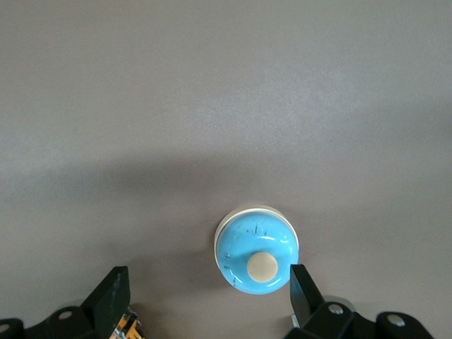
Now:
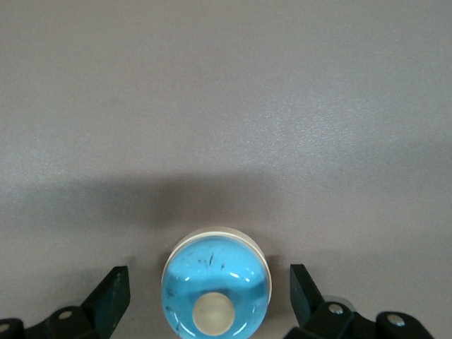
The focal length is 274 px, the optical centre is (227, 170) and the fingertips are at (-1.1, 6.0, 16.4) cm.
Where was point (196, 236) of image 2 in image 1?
[239, 213]
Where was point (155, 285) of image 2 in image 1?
[209, 252]
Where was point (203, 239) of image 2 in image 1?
[245, 215]
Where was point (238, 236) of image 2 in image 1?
[270, 210]
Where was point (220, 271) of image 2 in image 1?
[264, 237]
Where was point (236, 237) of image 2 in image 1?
[269, 211]
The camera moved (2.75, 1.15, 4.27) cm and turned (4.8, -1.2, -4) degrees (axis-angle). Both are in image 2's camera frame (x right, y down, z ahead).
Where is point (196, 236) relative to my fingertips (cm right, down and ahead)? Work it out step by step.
Same point in image 1: (239, 213)
Lens distortion: small
Corrected for the turn = (239, 213) rotated by (-4.8, 1.2, 4) degrees = (241, 238)
Parallax in x = 241 − 196 = 45 px
Pixels from centre = 241 − 227 = 14 px
Depth = (focal length × move right − pixels from centre × move ahead) ÷ parallax = (274 × 2.75 − 14 × 4.27) ÷ 45 = (753.5 − 59.78) ÷ 45 = 693.72 ÷ 45 = 15.4 cm
Right of the camera = (x − centre x) × depth ÷ focal length = (196 − 227) × 15.4 ÷ 274 = -1.7 cm
Down from the camera = (y − centre y) × depth ÷ focal length = (236 − 170) × 15.4 ÷ 274 = 3.7 cm
Offset = (right, down, depth) − fingertips = (-1.7, 3.7, 15.4) − (-1.1, 6.0, 16.4) = (-0.6, -2.3, -1.0) cm
If I closed now, would that point be between the fingertips? no
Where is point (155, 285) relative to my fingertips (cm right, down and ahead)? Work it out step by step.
Same point in image 1: (209, 252)
Lens distortion: small
Corrected for the turn = (209, 252) rotated by (-4.8, 1.2, 4) degrees = (208, 276)
Parallax in x = 208 − 155 = 53 px
Pixels from centre = 208 − 227 = -19 px
Depth = (focal length × move right − pixels from centre × move ahead) ÷ parallax = (274 × 2.75 − (-19) × 4.27) ÷ 53 = (753.5 − (-81.13)) ÷ 53 = 834.63 ÷ 53 = 15.7 cm
Right of the camera = (x − centre x) × depth ÷ focal length = (155 − 227) × 15.7 ÷ 274 = -4.1 cm
Down from the camera = (y − centre y) × depth ÷ focal length = (285 − 170) × 15.7 ÷ 274 = 6.6 cm
Offset = (right, down, depth) − fingertips = (-4.1, 6.6, 15.7) − (-1.1, 6.0, 16.4) = (-3.0, 0.6, -0.7) cm
If I closed now, would that point be between the fingertips? maybe
